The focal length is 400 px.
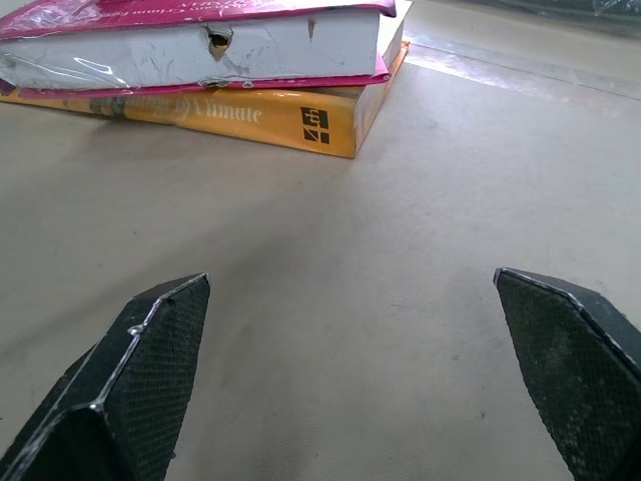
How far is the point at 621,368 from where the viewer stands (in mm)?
61

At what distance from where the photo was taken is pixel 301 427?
0.325ft

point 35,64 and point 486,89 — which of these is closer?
point 35,64

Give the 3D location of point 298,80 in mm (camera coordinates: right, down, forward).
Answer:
(-6, -60, 148)

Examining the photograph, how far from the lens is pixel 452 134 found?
0.616ft

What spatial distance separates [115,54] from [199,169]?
2.12 inches

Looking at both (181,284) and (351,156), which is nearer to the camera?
(181,284)

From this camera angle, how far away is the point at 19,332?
114 millimetres

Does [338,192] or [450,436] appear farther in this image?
[338,192]

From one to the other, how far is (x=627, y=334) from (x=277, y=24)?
0.133 metres

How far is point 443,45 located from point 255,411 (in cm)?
25.6

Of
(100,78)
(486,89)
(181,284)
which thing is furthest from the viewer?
(486,89)

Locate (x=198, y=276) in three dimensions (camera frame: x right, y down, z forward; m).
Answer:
(-0.026, 0.008, 0.089)

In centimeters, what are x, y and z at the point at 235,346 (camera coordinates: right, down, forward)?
(-2.3, 3.0, 11.3)

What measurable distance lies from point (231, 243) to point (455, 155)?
0.106 meters

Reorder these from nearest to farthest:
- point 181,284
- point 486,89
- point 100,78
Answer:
point 181,284
point 100,78
point 486,89

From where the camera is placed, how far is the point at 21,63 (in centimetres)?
16.3

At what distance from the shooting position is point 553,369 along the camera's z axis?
0.076 meters

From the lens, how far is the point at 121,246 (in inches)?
5.45

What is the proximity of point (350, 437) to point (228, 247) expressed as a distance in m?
0.073

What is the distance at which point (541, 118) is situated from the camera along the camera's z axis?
199mm

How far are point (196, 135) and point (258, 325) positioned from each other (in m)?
0.111

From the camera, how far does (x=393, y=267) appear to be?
5.25 inches
